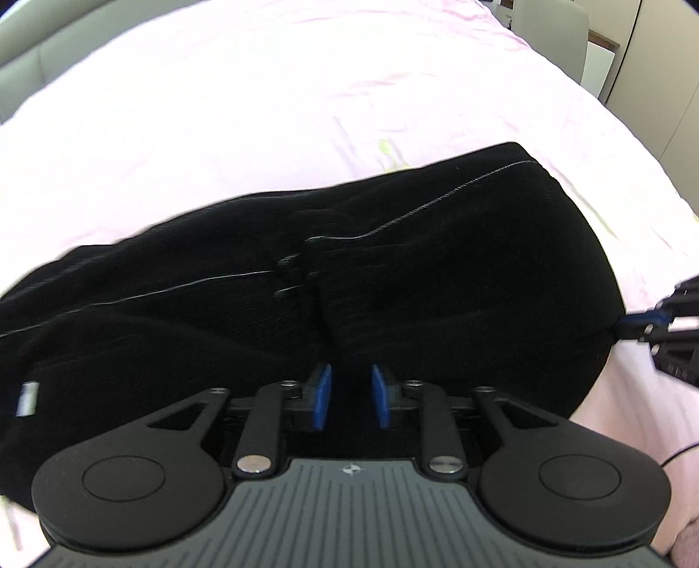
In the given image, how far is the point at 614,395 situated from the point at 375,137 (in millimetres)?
332

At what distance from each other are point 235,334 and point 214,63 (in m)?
0.472

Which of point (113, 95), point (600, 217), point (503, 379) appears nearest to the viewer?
point (503, 379)

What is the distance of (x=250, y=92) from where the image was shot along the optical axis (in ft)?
1.154

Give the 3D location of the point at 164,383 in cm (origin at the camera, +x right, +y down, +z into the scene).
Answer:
(-11.5, 5.4, 17.4)

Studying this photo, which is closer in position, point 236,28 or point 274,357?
point 274,357

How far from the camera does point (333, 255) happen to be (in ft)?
0.713

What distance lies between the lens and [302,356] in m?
0.194

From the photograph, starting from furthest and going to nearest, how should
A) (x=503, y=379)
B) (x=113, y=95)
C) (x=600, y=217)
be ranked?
(x=113, y=95) → (x=600, y=217) → (x=503, y=379)

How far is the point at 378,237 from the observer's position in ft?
0.762

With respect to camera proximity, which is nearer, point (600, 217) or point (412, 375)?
point (412, 375)

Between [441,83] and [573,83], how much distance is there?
34.9 cm

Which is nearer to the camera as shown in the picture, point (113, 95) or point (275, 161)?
point (275, 161)

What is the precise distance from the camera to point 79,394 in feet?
0.529

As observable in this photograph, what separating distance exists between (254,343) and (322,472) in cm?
14.9

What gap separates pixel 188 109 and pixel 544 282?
1.472 feet

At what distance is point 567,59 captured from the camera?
2.710ft

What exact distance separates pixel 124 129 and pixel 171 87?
0.107 metres

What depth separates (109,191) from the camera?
0.276m

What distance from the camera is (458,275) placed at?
0.216 metres

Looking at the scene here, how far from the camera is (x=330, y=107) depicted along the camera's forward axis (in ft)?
1.096

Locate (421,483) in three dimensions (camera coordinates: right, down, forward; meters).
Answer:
(0.015, 0.038, 0.057)

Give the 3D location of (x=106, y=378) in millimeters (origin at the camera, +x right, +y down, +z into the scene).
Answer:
(-166, 56, 172)
